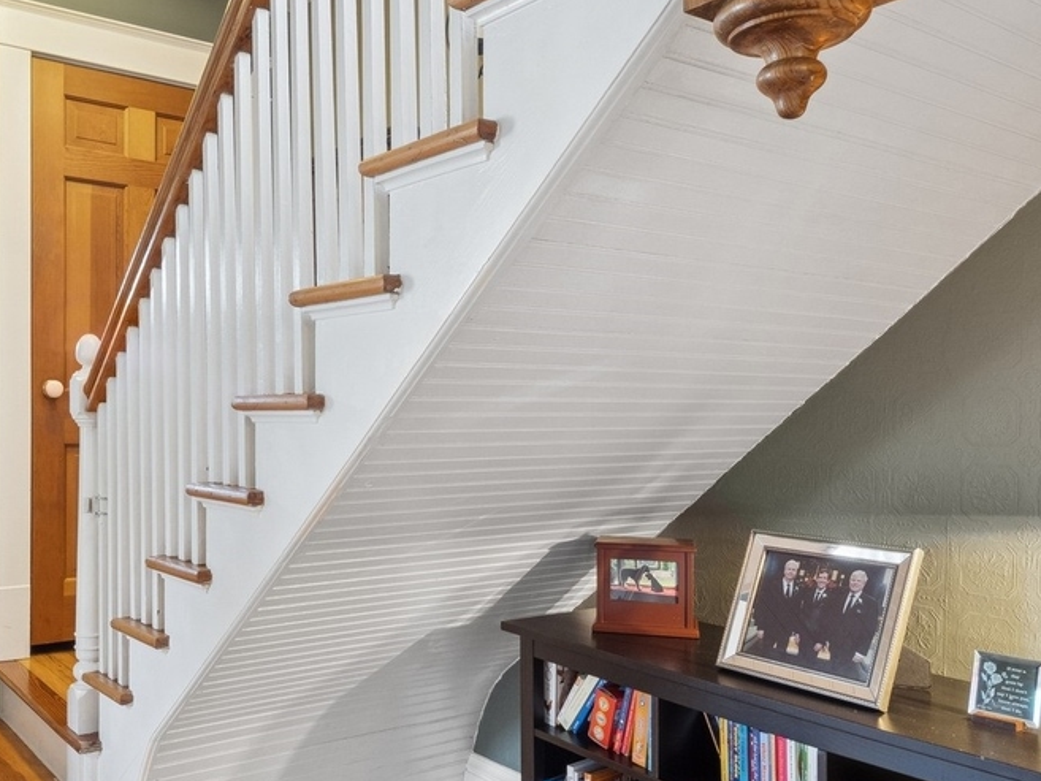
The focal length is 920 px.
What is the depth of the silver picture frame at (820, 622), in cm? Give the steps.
Endpoints: (736, 587), (904, 632)
True size ≈ 28.9 cm
Apparent size = √((904 − 736)² + (632 − 587)²) = 174 px
Depth = focal length × true size ÷ apparent size = 920 × 28.9 ÷ 174 = 152.8 cm
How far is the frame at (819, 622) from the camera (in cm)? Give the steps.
Endpoints: (736, 588), (904, 632)
True size ≈ 28.9 cm
Apparent size = √((904 − 736)² + (632 − 588)²) = 174 px
Depth = focal length × true size ÷ apparent size = 920 × 28.9 ÷ 174 = 152.8 cm
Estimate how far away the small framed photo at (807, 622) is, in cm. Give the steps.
Endpoints: (736, 589), (904, 633)
True size ≈ 29.0 cm
Apparent size = √((904 − 736)² + (633 − 589)²) = 174 px
Depth = focal length × true size ÷ apparent size = 920 × 29.0 ÷ 174 = 153.3 cm
